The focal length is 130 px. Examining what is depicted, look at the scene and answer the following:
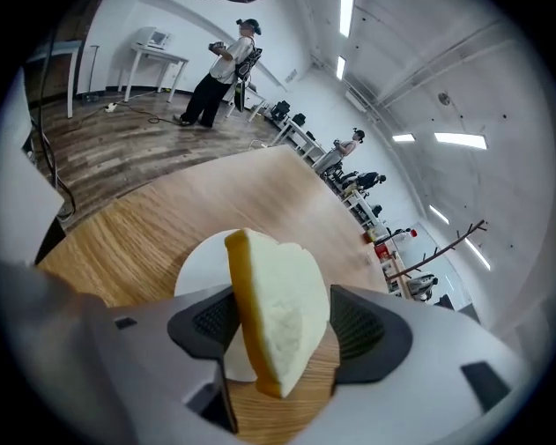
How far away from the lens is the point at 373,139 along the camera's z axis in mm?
4281

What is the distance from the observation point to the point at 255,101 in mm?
3941

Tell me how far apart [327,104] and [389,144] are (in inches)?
116.25

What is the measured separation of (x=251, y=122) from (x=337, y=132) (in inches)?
142.05

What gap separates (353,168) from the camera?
17.147 feet

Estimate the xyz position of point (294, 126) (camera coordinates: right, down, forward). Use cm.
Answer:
(38.3, -226.6, 272.4)

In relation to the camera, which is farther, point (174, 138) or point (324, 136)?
point (324, 136)

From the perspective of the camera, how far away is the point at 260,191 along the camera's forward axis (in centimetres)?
32.2

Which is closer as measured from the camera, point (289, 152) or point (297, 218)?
point (297, 218)

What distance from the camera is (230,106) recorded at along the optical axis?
3.191 meters

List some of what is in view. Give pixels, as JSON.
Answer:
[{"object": "bread", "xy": [280, 306]}, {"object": "plate", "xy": [204, 262]}]

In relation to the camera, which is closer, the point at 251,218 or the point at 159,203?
the point at 159,203

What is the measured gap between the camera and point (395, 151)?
3850 mm

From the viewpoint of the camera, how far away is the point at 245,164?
1.121 ft

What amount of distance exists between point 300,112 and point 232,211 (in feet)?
21.516

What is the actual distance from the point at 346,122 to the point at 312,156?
2102mm

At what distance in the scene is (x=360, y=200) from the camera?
3.456 m

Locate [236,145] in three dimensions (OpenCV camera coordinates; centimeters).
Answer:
(-73.4, -134.9, 210.7)
